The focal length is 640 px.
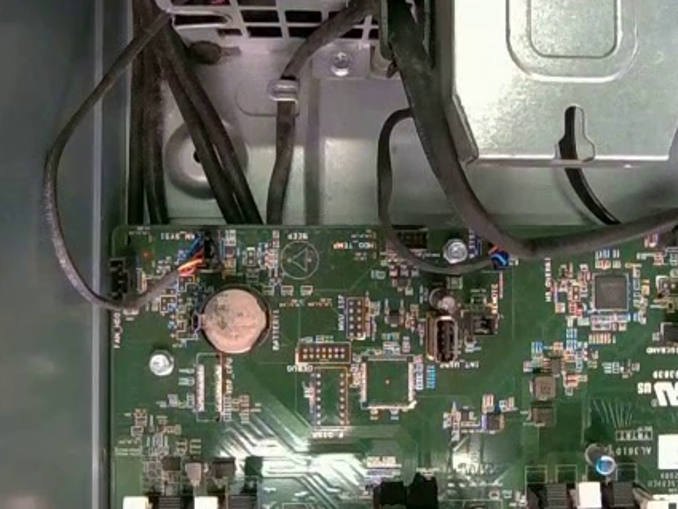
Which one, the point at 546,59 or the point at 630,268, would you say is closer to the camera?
the point at 546,59

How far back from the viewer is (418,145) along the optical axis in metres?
0.218

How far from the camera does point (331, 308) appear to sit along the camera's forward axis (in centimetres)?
20.4

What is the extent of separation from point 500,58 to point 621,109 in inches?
1.04

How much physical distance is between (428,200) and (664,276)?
0.082 m

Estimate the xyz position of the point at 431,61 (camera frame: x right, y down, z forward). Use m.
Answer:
(0.021, -0.043, 0.139)

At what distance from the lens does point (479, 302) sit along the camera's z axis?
205 millimetres

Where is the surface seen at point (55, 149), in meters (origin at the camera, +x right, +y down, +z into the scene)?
(-0.074, -0.027, 0.165)

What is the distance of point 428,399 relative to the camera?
20.5cm

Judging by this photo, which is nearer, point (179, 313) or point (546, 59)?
point (546, 59)

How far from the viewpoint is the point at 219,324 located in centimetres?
19.8

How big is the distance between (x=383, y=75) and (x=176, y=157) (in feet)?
0.254

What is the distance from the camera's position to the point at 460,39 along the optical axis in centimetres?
12.2

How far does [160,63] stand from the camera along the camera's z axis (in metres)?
0.209

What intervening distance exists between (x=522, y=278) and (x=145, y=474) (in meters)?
0.136

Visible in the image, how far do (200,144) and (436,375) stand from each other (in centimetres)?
10.9

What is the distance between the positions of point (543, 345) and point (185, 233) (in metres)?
0.121

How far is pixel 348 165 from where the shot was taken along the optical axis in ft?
0.718

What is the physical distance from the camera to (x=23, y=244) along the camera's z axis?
15.4 cm

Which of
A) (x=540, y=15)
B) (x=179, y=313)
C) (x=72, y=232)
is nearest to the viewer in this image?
(x=540, y=15)

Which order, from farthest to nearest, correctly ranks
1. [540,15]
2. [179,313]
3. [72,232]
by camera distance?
[179,313], [72,232], [540,15]

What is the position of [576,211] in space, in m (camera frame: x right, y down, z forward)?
(0.083, -0.015, 0.219)

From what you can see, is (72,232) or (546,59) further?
(72,232)
